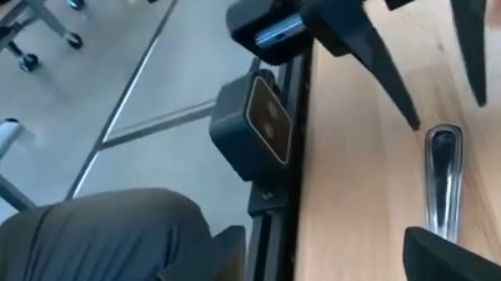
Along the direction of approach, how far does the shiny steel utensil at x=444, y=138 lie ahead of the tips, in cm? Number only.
11.5
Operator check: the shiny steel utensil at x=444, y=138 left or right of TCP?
right
